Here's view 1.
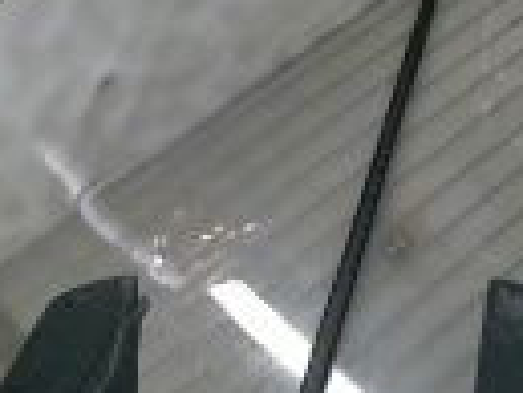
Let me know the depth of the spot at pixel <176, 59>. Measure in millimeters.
253
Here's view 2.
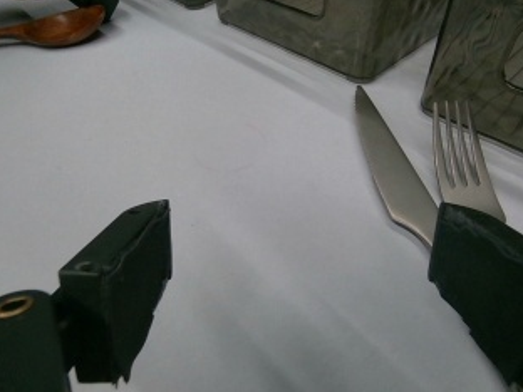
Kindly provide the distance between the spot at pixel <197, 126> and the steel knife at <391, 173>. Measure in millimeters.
110
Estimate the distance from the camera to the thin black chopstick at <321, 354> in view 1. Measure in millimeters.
220
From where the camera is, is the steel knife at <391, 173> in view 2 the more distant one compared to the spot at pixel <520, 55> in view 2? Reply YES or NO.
NO
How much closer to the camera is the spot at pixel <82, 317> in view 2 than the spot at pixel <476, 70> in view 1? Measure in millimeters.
215
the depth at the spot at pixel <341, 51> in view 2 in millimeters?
221
